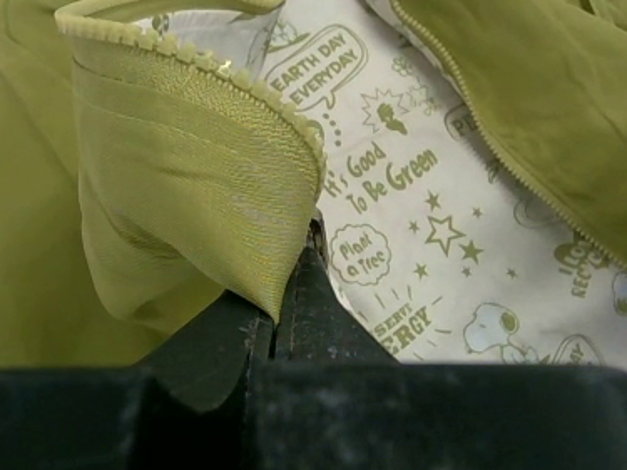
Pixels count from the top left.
If I'm looking through this camera, how far away is the spot at (427, 194)?
40.3 cm.
Compute the depth of the spot at (542, 116) in camera coordinates.
39.6 cm.
Say the depth of the spot at (35, 357).
31.7 cm.
